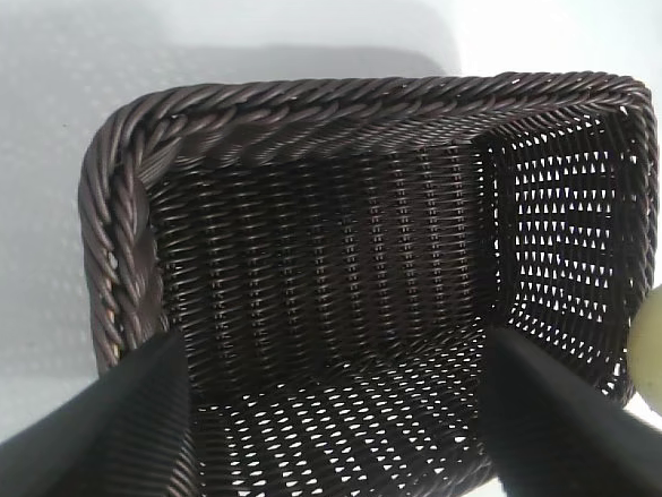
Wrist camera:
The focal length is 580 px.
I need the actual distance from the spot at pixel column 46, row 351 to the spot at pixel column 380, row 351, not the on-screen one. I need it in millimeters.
It comes to 167 millimeters.
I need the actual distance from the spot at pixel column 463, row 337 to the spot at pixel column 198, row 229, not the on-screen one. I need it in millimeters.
It comes to 170 millimeters.
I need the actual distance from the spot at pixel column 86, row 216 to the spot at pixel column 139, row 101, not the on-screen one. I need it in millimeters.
It comes to 35 millimeters.
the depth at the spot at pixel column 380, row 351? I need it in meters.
Roughly 0.328 meters from the viewpoint.
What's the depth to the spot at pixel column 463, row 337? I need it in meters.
That's 0.348 meters.
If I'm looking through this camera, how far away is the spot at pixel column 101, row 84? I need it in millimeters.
I'd estimate 262 millimeters.
